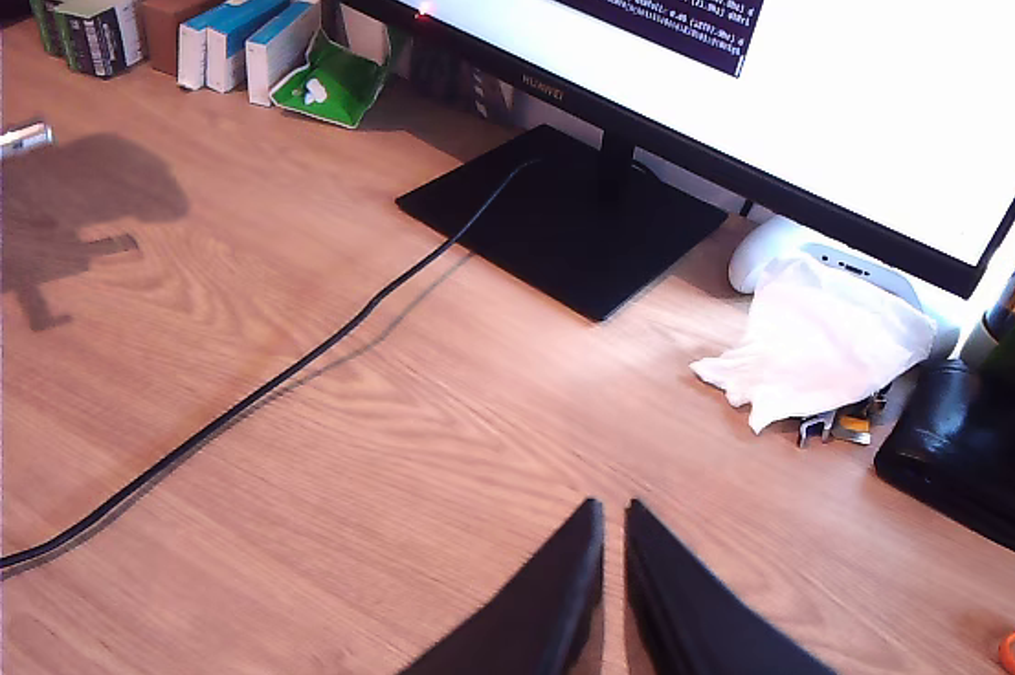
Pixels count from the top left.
(1) How wide should I open the fingers to get around the white tissue located at <830, 336>? Answer in a sentence.
Solution: The breadth of the white tissue located at <830, 336> is about 8.9 cm.
(2) Depth estimate for the white tissue located at <830, 336>, please. Answer in a sentence.
Solution: The distance from the camera to the white tissue located at <830, 336> comes out to 49.4 cm.
